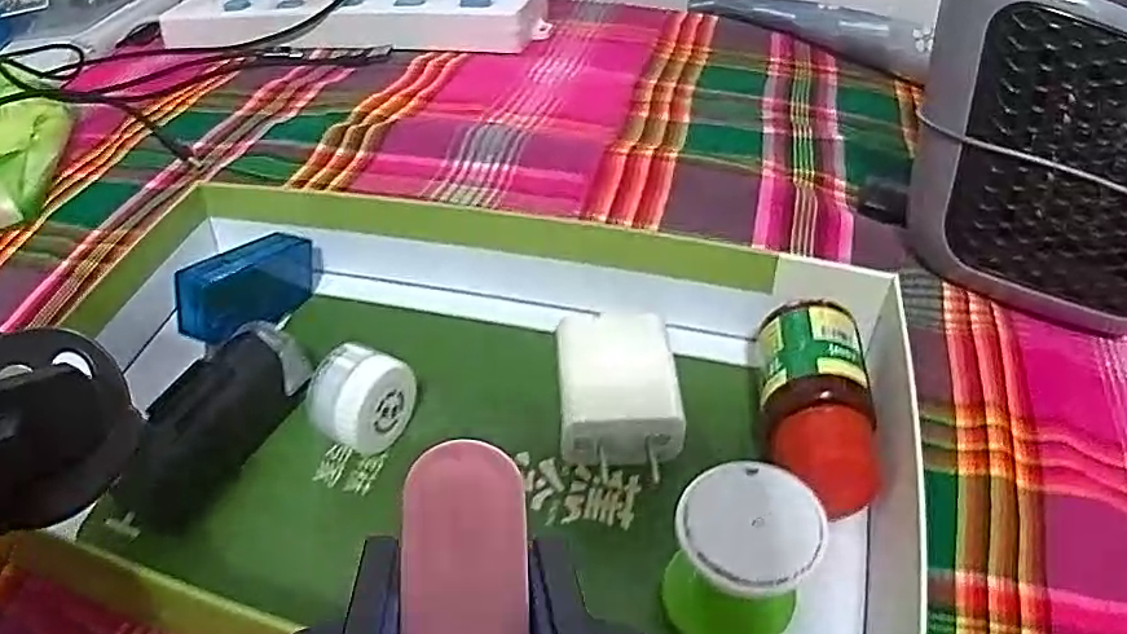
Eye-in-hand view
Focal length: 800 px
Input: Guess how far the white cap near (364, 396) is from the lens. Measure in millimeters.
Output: around 203 millimeters
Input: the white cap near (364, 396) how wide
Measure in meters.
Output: around 0.029 meters
